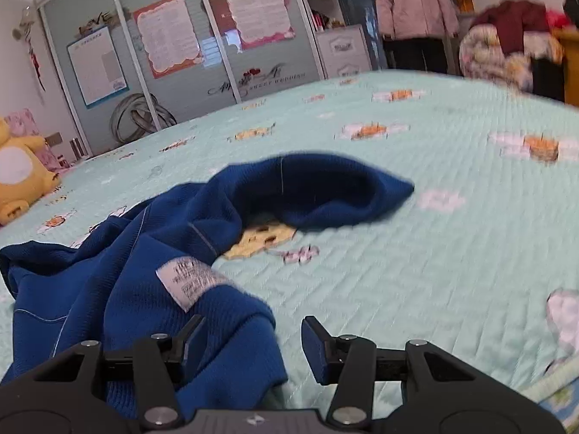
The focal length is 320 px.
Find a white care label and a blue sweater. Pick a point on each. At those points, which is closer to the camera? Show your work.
White care label: pixel (185, 277), depth ≈ 21.0 cm
Blue sweater: pixel (326, 188), depth ≈ 33.1 cm
Compare the depths: 21.0 < 33.1
Closer: white care label
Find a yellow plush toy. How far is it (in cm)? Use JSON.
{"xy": [4, 178], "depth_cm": 101.8}
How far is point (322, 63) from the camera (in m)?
2.149
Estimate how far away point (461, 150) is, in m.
0.394
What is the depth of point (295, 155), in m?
0.329
